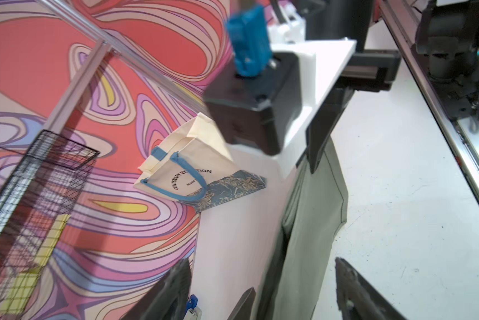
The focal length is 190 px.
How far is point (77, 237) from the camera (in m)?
0.467
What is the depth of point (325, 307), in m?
0.357
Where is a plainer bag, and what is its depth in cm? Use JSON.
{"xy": [191, 173], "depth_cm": 48.9}
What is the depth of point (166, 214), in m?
0.654
